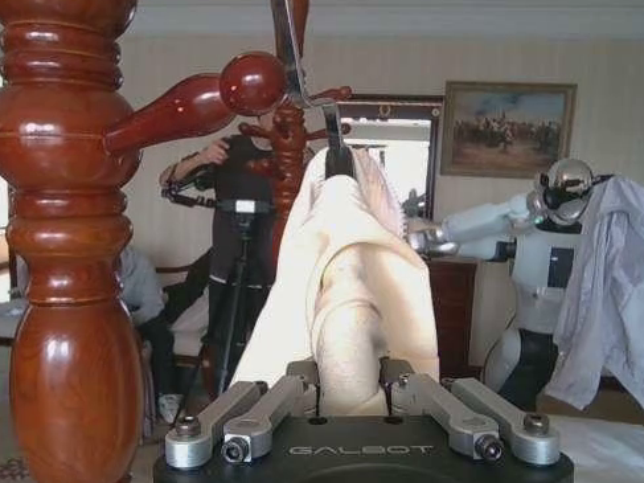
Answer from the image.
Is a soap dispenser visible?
no

In the actual world, the wooden coat stand at pixel (70, 299) is how far from the surface at (263, 208)? Report lengths in cm.
~173.2 cm

How far is the surface at (516, 142) from me, looking through this camera? Report lengths in cm.
~342.2 cm

Is the surface at (120, 3) farther from the camera than the surface at (226, 85), or is it the other way around?
the surface at (120, 3)

